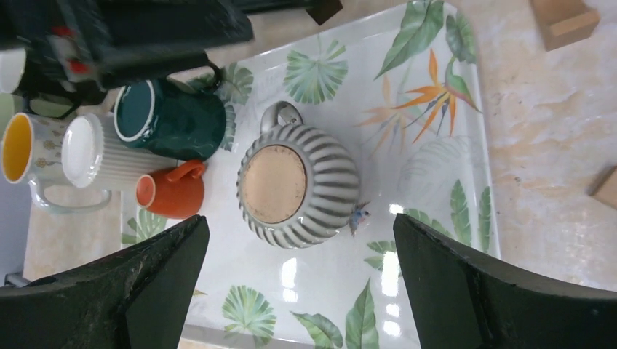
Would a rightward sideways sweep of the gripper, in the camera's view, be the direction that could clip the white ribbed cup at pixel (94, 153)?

No

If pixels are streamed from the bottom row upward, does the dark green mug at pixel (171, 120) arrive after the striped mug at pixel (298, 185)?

Yes

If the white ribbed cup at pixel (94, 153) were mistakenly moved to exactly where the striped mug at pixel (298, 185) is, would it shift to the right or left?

Right

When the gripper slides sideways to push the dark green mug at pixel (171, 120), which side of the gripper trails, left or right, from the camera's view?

Right

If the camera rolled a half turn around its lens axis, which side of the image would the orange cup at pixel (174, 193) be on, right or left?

Right

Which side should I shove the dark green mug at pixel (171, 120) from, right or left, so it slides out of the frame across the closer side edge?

Right

